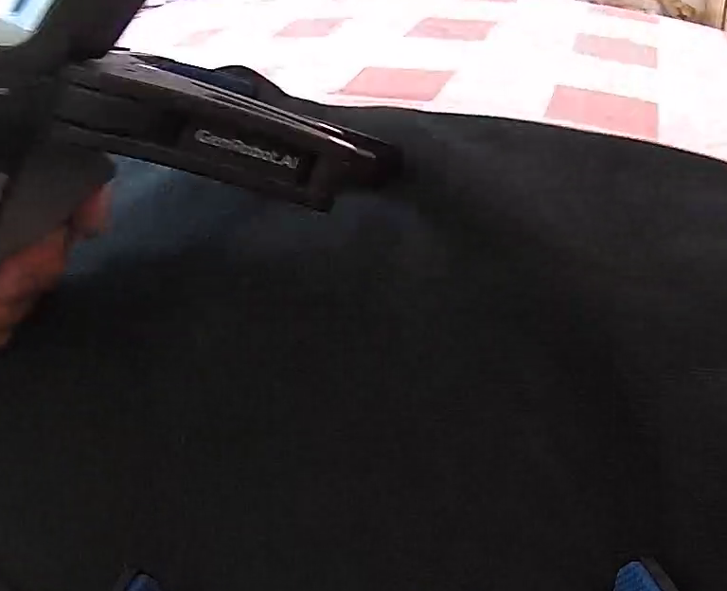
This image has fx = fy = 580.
pixel (x=658, y=56) depth (from camera): 0.332m
depth order pixel (x=270, y=211) vs pixel (x=584, y=420) - farther: pixel (x=270, y=211)
pixel (x=629, y=292) camera distance: 0.144m
